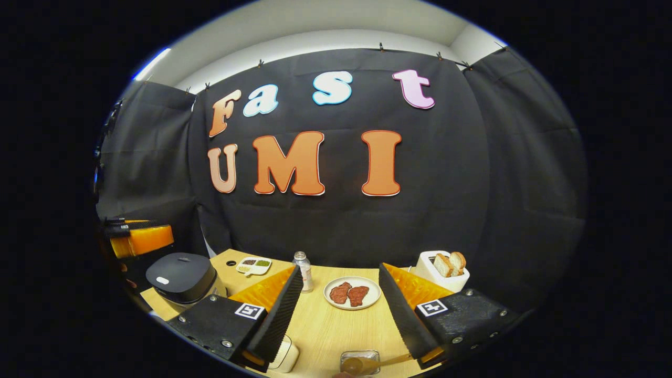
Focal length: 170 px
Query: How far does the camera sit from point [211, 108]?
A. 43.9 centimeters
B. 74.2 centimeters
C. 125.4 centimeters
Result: B. 74.2 centimeters
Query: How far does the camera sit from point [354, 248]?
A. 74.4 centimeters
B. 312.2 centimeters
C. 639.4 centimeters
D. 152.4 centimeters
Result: A. 74.4 centimeters
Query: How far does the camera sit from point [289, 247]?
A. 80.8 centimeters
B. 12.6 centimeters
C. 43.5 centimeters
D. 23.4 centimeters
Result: A. 80.8 centimeters
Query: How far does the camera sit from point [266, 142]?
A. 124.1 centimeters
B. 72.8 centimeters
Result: B. 72.8 centimeters
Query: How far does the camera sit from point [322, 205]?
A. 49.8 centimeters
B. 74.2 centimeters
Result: B. 74.2 centimeters
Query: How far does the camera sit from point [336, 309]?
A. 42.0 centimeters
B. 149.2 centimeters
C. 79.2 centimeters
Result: A. 42.0 centimeters
